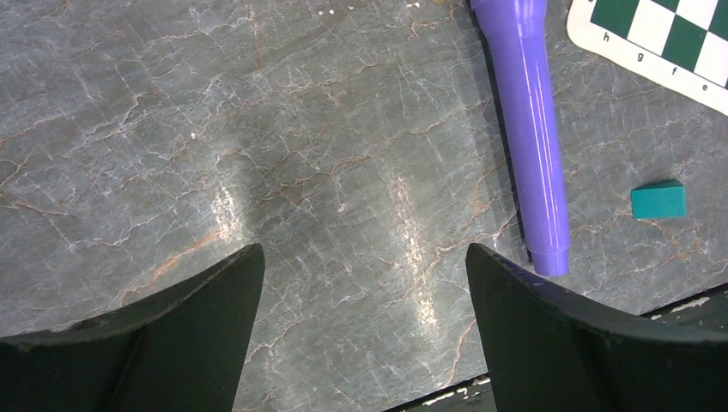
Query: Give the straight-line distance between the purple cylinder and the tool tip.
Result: 187 millimeters
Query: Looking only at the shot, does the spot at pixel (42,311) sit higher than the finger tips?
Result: no
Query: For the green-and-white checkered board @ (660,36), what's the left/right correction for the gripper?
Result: right 242 millimeters
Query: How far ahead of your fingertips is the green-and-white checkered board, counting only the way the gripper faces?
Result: 219 millimeters
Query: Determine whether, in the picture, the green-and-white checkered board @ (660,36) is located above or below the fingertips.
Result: above
